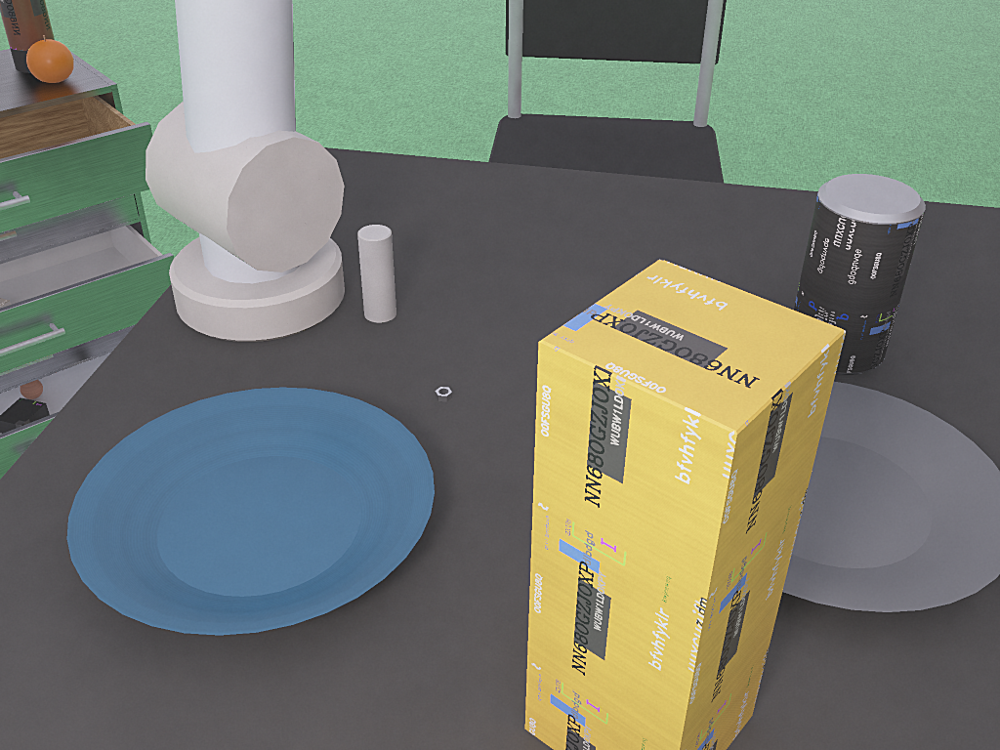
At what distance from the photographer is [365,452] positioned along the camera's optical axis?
621 mm

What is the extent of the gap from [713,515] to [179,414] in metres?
0.397

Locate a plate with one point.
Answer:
[250, 511]

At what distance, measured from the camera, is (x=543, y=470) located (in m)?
0.383

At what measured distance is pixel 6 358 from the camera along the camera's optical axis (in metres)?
1.732

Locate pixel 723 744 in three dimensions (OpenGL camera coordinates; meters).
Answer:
(0.099, -0.165, -0.463)

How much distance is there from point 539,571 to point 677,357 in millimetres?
118

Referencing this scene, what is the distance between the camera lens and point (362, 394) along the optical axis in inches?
27.07

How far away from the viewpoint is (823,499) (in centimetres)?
60.2

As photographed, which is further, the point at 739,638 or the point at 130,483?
the point at 130,483

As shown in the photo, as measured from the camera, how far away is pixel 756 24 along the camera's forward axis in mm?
4109

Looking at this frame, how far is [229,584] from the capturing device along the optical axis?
54.6 centimetres

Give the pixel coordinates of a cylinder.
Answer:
[377,272]

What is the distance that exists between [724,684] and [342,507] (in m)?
0.255

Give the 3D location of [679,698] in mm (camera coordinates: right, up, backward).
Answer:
(68, -122, -392)

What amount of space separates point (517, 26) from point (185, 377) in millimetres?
1507

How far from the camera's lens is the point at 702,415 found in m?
0.319

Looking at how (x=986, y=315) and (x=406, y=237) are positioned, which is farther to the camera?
(x=406, y=237)

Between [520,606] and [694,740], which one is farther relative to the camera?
[520,606]
